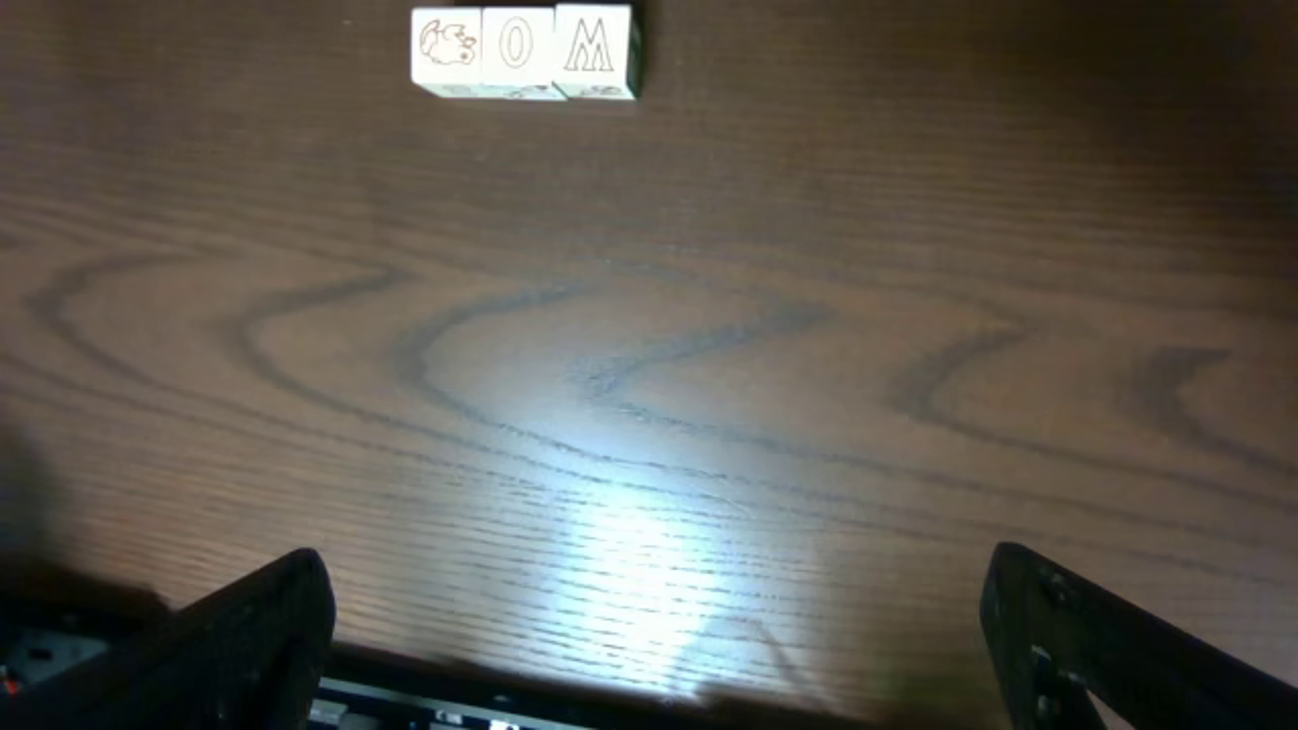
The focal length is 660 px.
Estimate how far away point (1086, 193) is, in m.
0.266
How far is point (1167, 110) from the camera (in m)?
0.257
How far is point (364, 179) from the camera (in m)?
0.310
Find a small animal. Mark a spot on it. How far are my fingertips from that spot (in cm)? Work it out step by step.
Where the fingertips would meet: at (641, 603), depth ≈ 9.5 cm
Small animal: at (443, 41), depth ≈ 26.6 cm
Ahead = object depth - fingertip depth = 26.6 - 9.5 = 17.1 cm
Right of the fingertips ≈ -8.1 cm
Down from the fingertips ≈ -16.5 cm
Distance = √(ahead² + right² + down²) = √(17.1² + (-8.1)² + (-16.5)²) = 25.1 cm
